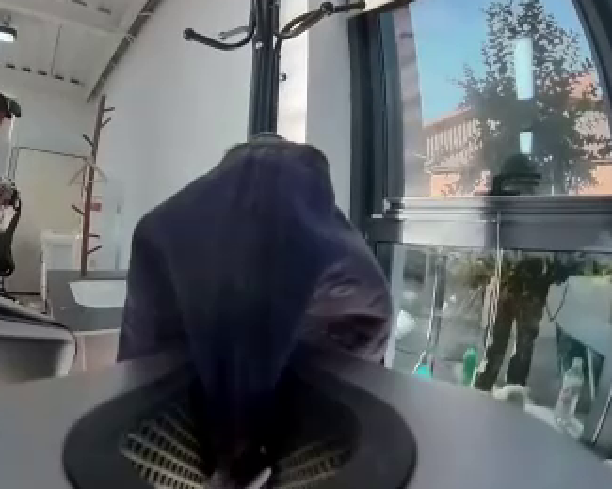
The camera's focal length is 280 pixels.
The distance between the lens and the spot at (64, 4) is 132 cm.
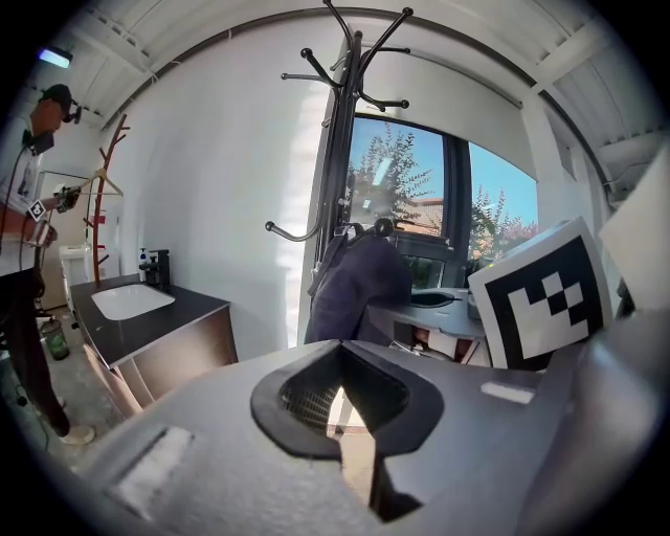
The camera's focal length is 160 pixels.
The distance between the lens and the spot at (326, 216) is 26 cm.
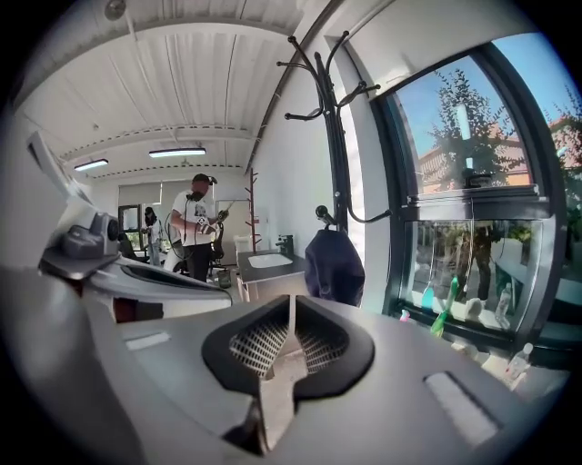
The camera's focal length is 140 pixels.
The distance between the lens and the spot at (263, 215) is 190 cm.
